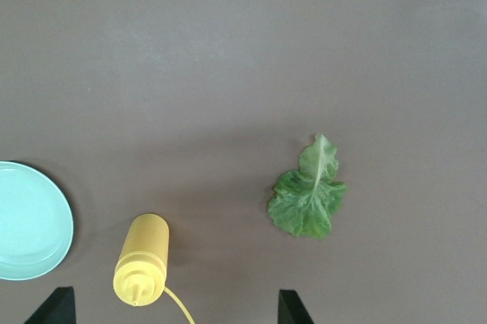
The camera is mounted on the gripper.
left shift needed to align gripper with the yellow squeeze bottle?
yep
I'd like the distance from the camera to the yellow squeeze bottle.
40.3 cm
